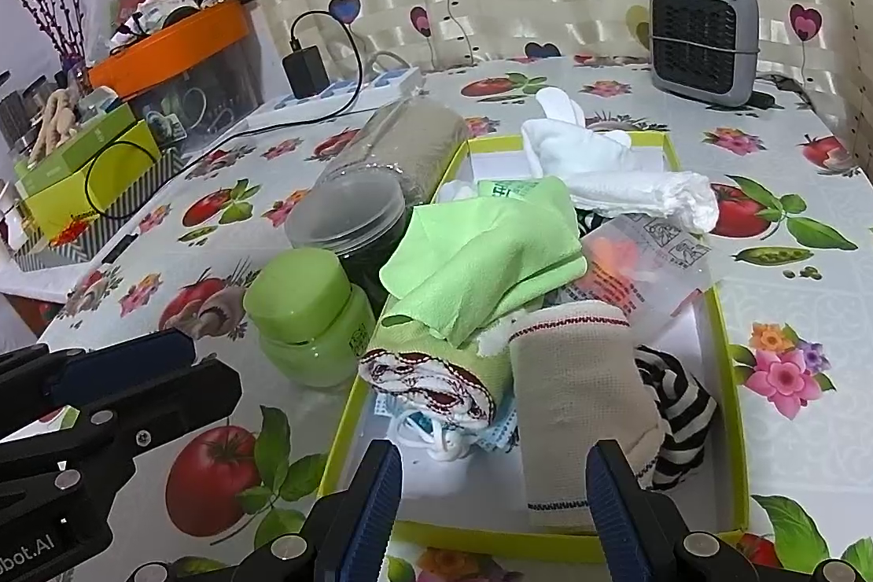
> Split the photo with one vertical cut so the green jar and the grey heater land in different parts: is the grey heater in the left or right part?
right
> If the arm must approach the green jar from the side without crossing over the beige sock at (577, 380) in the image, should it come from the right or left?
left
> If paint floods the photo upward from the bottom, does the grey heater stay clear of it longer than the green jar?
yes
